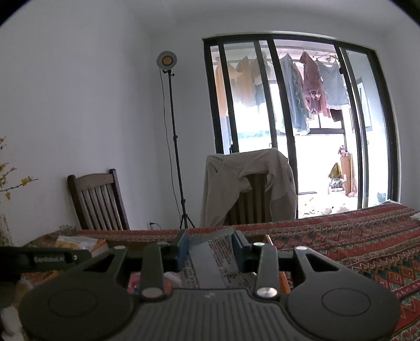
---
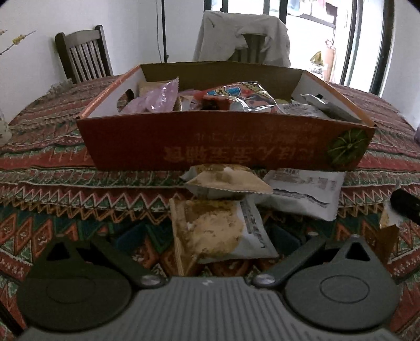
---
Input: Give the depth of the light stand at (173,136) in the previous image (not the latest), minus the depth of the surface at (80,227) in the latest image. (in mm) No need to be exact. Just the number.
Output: 1471
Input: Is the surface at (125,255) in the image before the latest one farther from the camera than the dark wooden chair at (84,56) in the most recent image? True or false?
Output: false
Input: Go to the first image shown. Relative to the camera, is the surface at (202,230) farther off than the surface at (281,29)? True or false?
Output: false
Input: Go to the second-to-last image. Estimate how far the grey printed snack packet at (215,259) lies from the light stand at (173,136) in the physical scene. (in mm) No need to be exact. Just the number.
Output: 1614
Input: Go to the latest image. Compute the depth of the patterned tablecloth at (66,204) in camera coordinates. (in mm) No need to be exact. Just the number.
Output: 167
